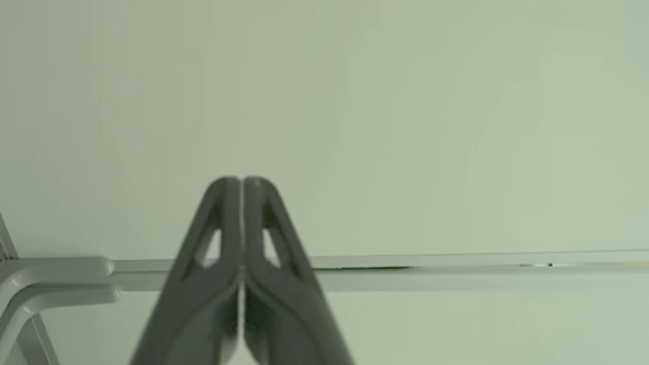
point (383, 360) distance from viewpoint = 106.6 cm
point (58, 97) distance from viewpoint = 69.9 cm
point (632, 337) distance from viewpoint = 106.2 cm
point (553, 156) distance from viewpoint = 82.0 cm
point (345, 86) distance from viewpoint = 73.1 cm
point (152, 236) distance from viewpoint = 85.2 cm
